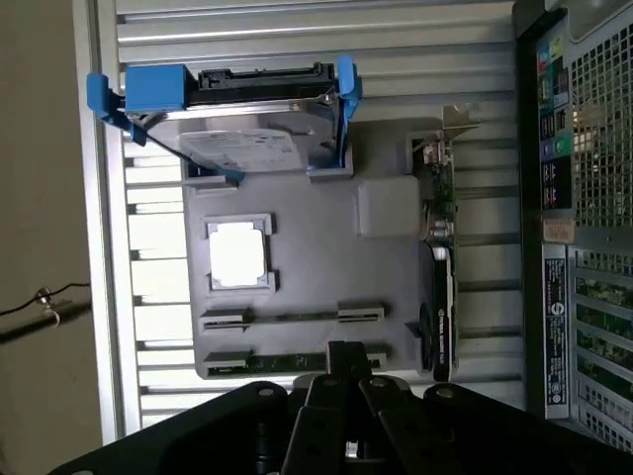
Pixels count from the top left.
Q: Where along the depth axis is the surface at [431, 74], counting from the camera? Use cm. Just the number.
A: 32.2
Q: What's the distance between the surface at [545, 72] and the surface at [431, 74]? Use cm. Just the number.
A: 8.4
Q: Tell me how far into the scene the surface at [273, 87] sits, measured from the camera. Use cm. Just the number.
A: 17.1
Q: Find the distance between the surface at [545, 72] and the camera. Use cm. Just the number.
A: 29.2
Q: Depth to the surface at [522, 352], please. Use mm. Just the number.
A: 329
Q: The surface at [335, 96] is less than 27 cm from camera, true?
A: Yes.
